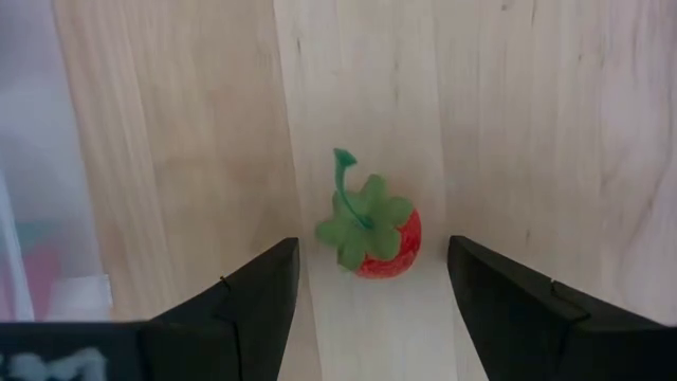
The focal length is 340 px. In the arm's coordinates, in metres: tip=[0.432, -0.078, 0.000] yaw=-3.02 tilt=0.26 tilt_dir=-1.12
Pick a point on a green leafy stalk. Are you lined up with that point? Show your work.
Green leafy stalk: at (377, 242)
Where the gripper would land: (373, 247)
Error right in the image ≈ 0.001 m
Error up in the image ≈ 0.002 m
Image right, in the arm's axes = (cos(yaw), sin(yaw)) = (cos(-3.02), sin(-3.02)) = (-0.993, -0.121)
Image up, in the arm's axes = (-sin(yaw), cos(yaw)) = (0.121, -0.993)
Move = error right × image right + error up × image up = 0.001 × (-0.993, -0.121) + 0.002 × (0.121, -0.993) = (-0.001, -0.002) m
Target = tip + move = (0.432, -0.078) + (-0.001, -0.002) = (0.431, -0.080) m
Length of the move = √((-0.001)² + (-0.002)²) = 0.002 m
Lined up (within 0.02 m)? 0.002 < 0.02, so yes
